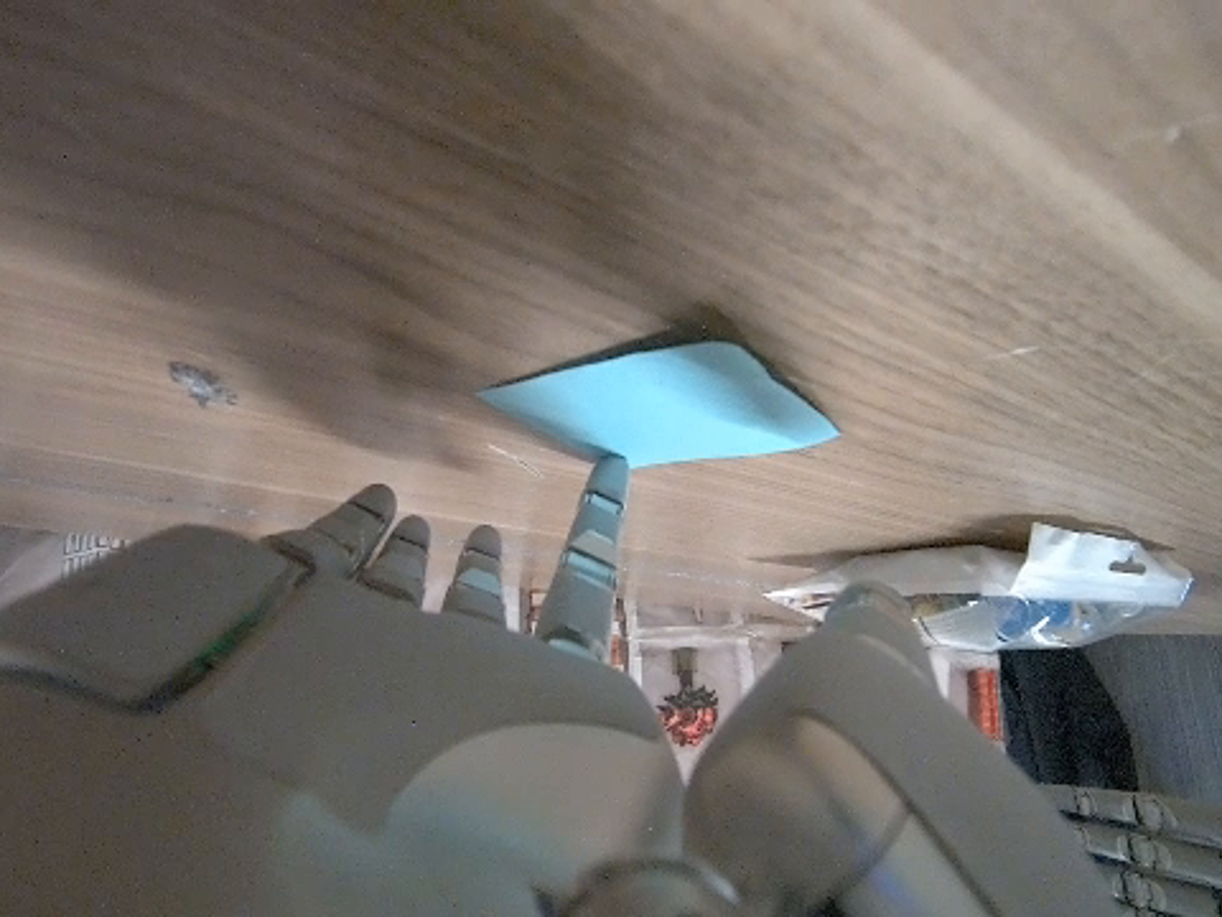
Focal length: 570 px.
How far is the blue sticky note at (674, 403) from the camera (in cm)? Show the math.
Physical size ≈ 7.5 cm
Opposite edges: (517, 419), (793, 392)
Size in pixels = √((793 - 517)² + (419 - 392)²) = 277 px
Distance = focal length · physical size / size in pixels = 570 · 7.5 / 277 = 15.4 cm
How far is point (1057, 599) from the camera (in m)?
0.24
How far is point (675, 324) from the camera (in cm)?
11.6
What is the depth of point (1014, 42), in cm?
6.0
